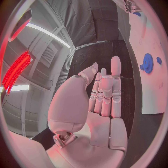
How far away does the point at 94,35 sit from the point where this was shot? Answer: Estimated at 0.82 m.
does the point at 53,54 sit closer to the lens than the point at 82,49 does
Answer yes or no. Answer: no
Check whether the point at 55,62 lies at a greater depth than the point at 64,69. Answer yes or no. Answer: yes
